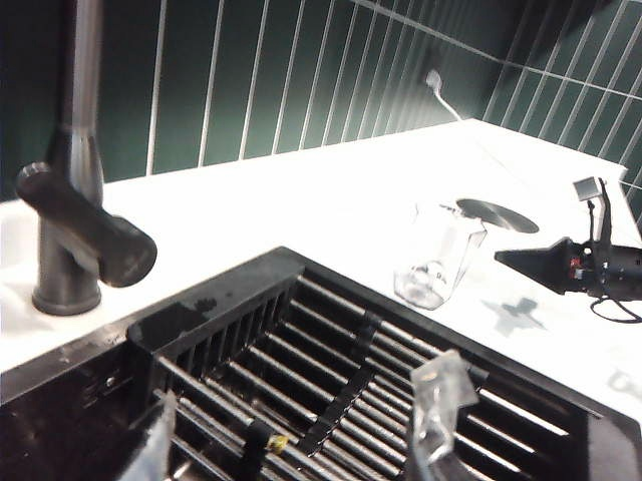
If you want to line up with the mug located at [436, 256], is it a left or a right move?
Right.
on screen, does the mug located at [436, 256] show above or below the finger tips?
In the camera image, the mug located at [436, 256] is above the finger tips.
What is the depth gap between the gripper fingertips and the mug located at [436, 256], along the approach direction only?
Looks like 346 mm.
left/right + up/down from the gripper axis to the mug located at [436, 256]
Go 118 mm right and 165 mm down.
